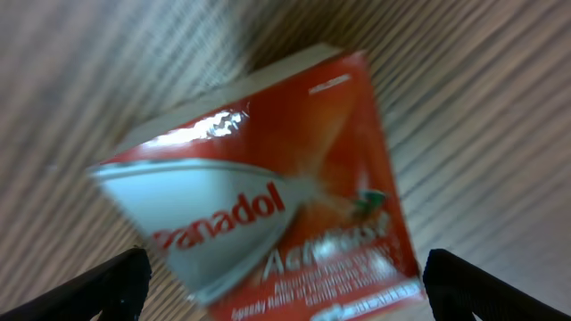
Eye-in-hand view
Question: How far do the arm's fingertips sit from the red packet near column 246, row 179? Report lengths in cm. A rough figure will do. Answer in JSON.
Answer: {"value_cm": 4}

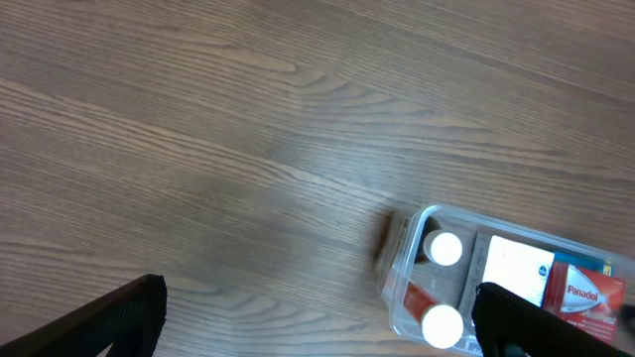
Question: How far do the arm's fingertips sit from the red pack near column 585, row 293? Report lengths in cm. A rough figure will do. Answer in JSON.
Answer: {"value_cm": 41}

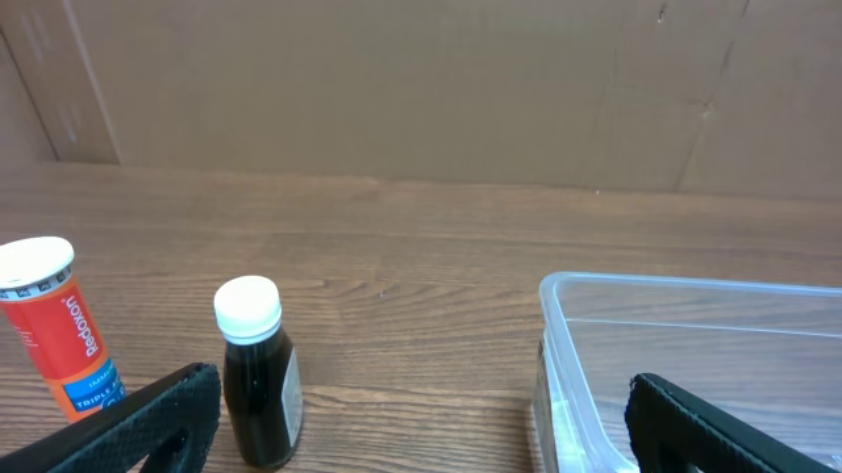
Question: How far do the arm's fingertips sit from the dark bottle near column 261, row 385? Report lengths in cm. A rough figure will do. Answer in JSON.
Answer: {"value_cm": 15}

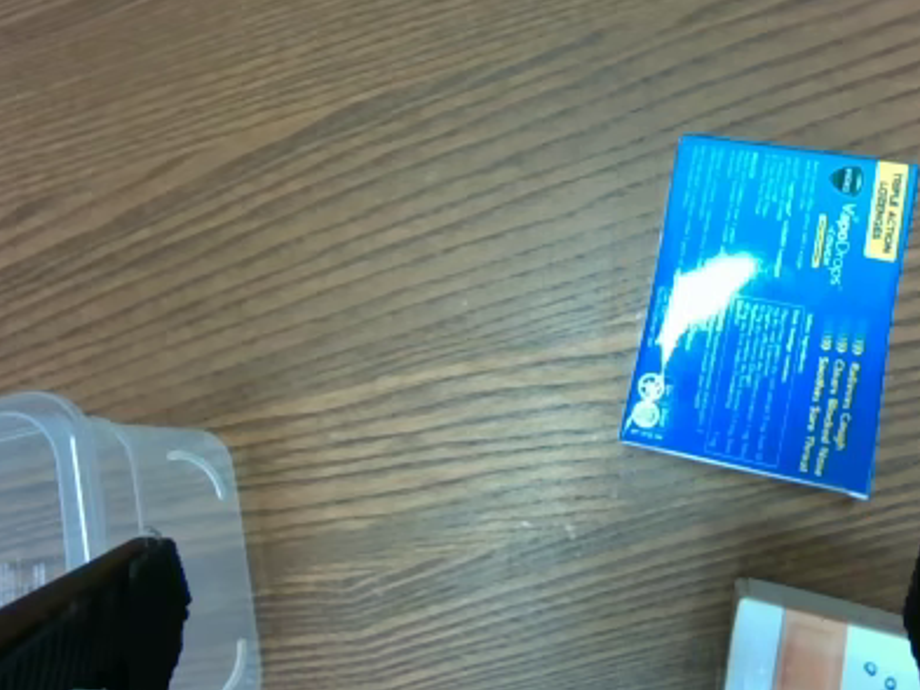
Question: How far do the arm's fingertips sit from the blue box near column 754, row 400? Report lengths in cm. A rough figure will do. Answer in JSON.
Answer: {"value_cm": 18}

